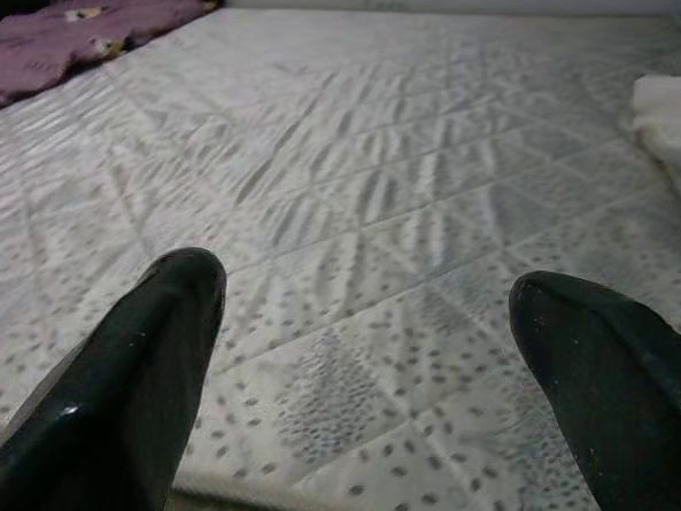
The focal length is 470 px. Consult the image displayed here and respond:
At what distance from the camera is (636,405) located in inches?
2.49

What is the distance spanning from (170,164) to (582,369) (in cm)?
59.6

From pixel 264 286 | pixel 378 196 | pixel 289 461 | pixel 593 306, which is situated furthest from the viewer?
pixel 378 196

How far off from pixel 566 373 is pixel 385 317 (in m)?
0.297

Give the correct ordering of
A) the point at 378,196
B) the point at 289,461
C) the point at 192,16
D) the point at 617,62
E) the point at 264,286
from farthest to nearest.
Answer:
the point at 192,16
the point at 617,62
the point at 378,196
the point at 264,286
the point at 289,461

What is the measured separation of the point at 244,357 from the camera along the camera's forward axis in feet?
1.135

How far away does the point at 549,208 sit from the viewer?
504 mm

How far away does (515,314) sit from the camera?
0.334 ft

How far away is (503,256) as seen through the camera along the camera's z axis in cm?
43.9

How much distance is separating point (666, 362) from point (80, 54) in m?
1.119

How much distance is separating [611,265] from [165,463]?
451 mm

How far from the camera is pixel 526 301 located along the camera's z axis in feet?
0.315

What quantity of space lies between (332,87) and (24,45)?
27.69 inches

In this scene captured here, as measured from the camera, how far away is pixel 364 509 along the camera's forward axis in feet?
0.858

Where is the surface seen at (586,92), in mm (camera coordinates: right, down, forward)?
(416, -276, 786)

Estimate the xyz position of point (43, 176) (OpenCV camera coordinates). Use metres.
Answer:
(-0.374, -0.099, 0.587)

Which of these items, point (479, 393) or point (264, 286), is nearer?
point (479, 393)

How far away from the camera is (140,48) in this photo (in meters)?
1.051

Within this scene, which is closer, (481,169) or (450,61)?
(481,169)

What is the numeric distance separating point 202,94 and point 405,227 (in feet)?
1.666

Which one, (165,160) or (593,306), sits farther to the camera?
(165,160)

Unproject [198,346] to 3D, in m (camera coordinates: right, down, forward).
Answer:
(-0.027, 0.017, 0.087)

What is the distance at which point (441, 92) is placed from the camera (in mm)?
789
